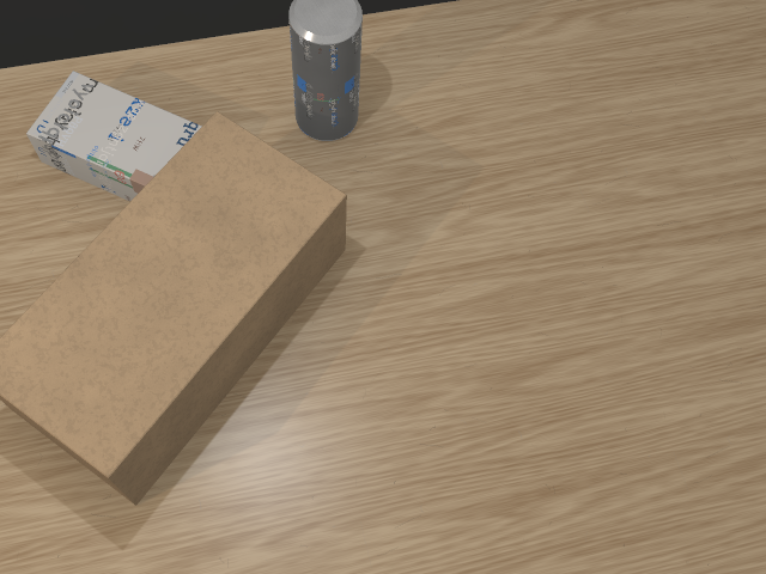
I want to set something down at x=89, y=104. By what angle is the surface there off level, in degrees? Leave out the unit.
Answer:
0
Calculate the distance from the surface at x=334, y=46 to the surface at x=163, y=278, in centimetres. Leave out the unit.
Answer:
20
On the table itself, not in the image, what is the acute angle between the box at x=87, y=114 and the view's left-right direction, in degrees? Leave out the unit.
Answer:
25
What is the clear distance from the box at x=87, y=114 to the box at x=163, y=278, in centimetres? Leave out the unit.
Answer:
1
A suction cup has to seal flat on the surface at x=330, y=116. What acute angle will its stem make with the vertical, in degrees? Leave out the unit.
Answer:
90
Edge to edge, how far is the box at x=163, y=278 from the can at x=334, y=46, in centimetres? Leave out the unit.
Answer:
7
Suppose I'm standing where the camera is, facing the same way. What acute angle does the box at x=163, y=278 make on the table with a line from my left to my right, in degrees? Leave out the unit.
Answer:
55
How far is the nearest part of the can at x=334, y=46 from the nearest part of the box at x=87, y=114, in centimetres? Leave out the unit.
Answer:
8
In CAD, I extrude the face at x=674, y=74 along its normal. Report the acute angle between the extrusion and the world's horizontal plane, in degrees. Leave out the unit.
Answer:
90
